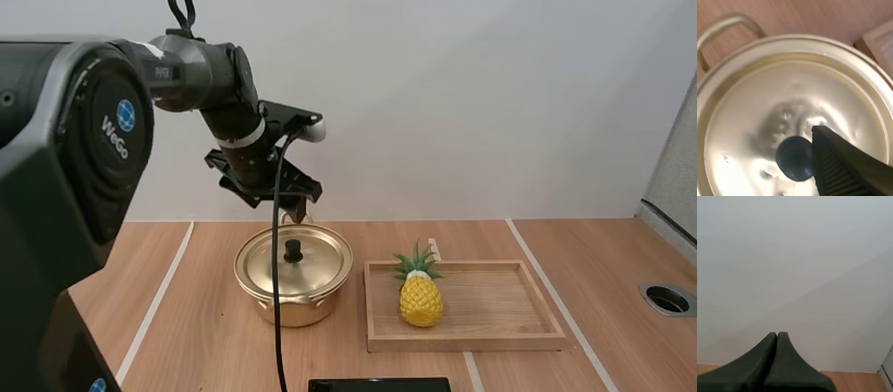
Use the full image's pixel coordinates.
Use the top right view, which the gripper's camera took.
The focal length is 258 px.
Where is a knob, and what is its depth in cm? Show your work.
Pixel: (795, 158)
Edge pixels: (792, 136), (795, 181)
Apparent size = sqrt((795 - 792)**2 + (181 - 136)**2) = 45 px
True size ~ 2.7 cm
Distance = focal length * true size / apparent size = 258 * 2.7 / 45 = 15.5 cm
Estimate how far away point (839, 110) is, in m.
0.18
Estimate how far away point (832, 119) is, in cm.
18.1
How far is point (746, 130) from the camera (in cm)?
18.5
